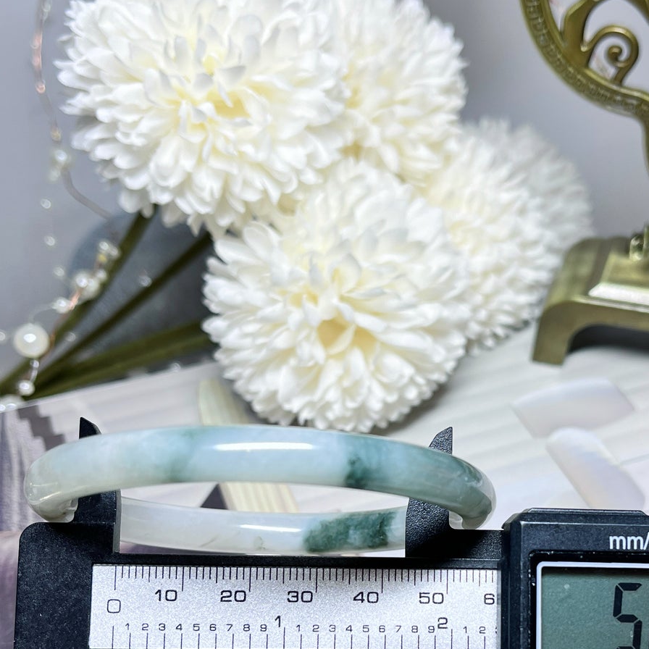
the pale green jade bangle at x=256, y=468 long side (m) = 0.070
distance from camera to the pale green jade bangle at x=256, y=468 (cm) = 21.2
